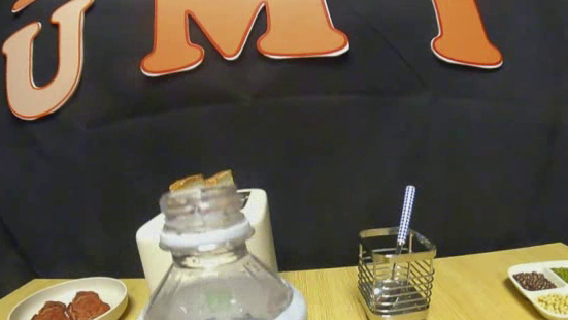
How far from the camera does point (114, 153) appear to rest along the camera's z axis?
567 millimetres

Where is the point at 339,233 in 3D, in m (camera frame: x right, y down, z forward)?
(0.093, 0.136, 0.540)

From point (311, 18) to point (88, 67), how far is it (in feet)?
1.393

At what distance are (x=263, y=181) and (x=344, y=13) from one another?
1.200 ft

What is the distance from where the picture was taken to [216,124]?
0.546 m

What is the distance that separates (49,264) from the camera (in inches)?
23.33

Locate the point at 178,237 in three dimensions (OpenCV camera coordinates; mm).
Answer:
(-29, 23, 86)

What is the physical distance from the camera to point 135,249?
575mm

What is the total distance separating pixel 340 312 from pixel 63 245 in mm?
602

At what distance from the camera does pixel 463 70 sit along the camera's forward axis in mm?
526

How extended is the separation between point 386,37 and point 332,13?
0.099 m

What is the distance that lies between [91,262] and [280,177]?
0.439 metres

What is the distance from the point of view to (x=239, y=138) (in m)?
0.544

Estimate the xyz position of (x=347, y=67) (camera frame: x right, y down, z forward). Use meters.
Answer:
(0.104, -0.178, 0.534)

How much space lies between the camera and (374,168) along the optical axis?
0.534m

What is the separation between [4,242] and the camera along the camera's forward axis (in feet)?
1.975

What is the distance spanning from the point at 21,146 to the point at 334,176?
66.5cm

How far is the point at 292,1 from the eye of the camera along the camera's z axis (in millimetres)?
537
